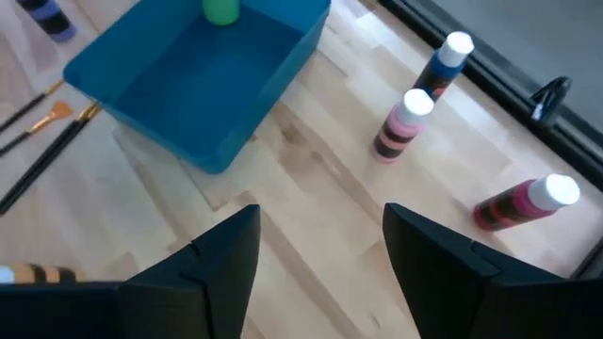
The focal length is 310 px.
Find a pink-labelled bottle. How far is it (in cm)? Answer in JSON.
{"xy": [530, 201], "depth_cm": 25.9}
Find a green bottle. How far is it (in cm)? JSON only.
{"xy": [220, 18], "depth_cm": 40.8}
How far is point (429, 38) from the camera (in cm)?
42.0
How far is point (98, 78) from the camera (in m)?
0.34
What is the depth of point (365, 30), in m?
0.43
